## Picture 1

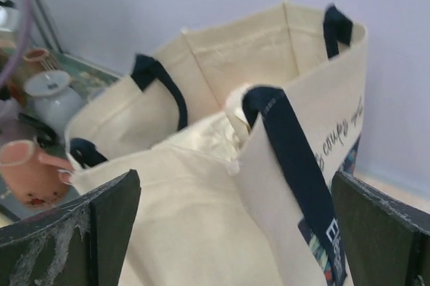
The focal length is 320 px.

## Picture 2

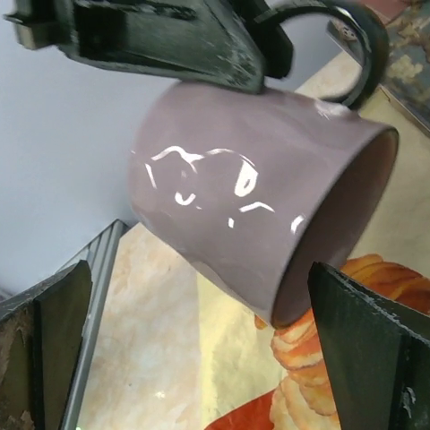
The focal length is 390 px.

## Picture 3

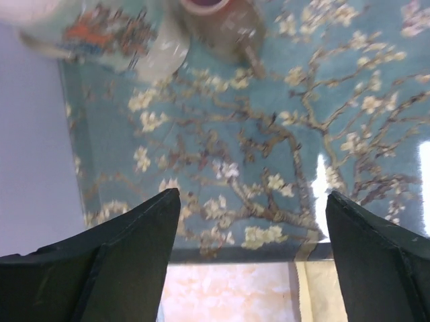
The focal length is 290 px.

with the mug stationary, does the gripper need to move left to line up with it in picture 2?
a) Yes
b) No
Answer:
b
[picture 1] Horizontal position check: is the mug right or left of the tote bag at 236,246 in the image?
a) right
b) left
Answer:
b
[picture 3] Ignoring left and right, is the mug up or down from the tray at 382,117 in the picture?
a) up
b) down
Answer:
a
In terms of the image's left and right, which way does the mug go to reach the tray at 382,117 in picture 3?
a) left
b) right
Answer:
b
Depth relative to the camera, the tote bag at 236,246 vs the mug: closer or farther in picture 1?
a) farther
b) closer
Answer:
b
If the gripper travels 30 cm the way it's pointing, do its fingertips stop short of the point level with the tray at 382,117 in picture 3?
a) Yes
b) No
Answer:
b
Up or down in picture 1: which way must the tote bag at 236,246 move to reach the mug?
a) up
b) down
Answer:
a
